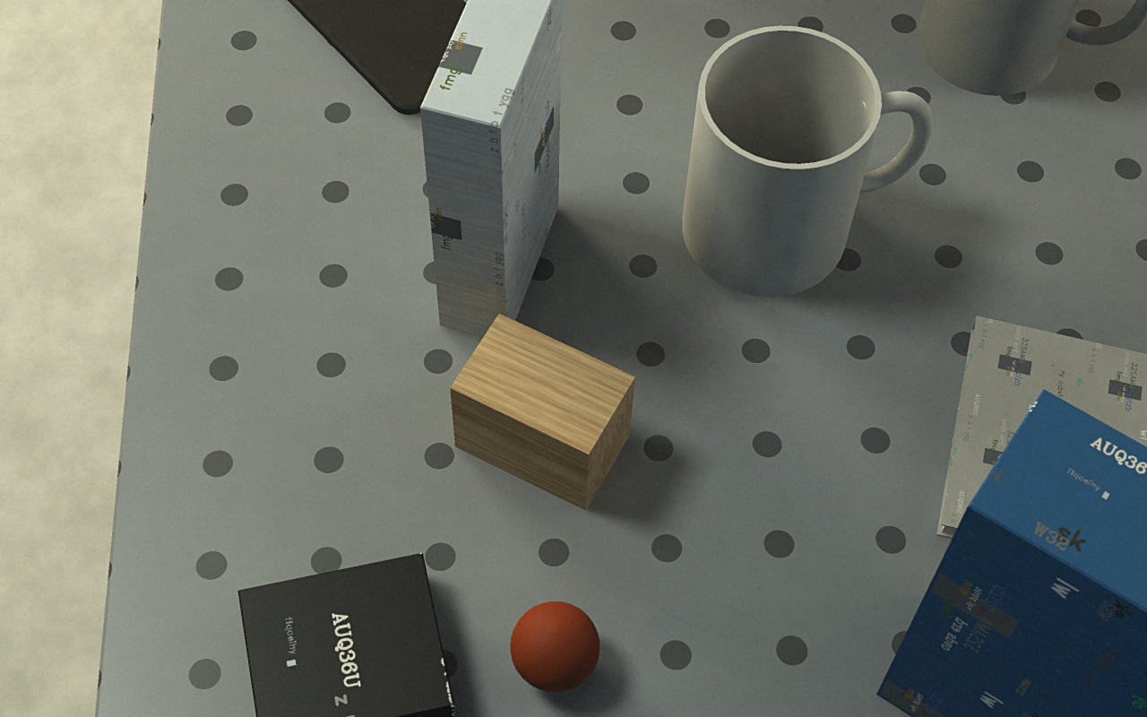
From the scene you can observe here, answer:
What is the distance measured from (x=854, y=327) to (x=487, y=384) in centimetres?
20.4

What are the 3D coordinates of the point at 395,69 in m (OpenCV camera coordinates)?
(-0.097, -0.158, 0.953)

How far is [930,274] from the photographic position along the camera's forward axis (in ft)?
2.95

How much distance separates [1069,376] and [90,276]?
136.8 centimetres

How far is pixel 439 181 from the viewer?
771mm

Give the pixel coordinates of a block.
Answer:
(542, 410)

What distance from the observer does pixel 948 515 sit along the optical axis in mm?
816

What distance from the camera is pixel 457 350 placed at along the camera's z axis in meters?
0.87

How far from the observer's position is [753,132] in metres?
0.91

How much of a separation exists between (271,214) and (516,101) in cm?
21.9

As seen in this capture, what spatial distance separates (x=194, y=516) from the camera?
0.82 m

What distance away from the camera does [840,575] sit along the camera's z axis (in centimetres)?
81.3

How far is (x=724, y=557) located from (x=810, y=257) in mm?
159

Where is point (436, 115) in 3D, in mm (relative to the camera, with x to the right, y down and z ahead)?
(-57, -102, 730)

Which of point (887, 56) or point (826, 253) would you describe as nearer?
point (826, 253)

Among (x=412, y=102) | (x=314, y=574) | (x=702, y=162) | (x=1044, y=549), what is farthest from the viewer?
(x=412, y=102)

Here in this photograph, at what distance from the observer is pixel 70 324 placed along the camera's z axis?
1936mm

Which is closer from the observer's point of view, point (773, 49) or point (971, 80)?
point (773, 49)

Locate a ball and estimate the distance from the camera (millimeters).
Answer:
[555, 646], 751 millimeters
